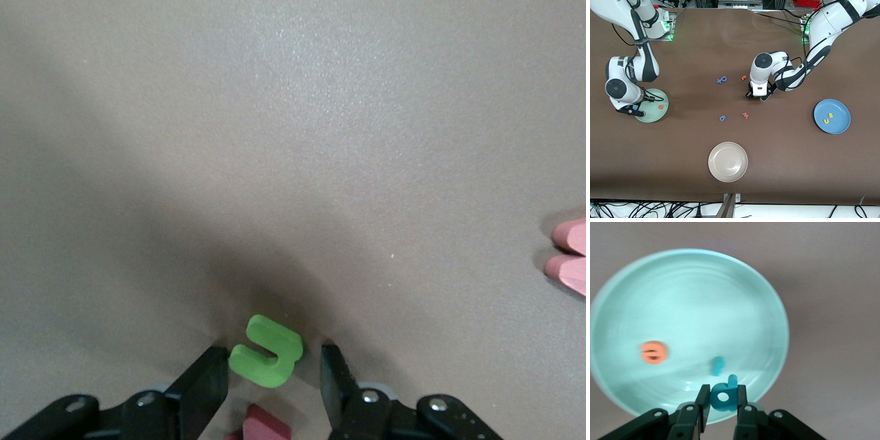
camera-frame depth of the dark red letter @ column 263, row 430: 6.0 inches
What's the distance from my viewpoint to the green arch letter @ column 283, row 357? 5.7 inches
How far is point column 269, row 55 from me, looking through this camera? 5.4 inches
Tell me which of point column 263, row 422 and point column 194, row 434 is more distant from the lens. Point column 263, row 422
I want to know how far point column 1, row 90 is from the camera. 5.4 inches
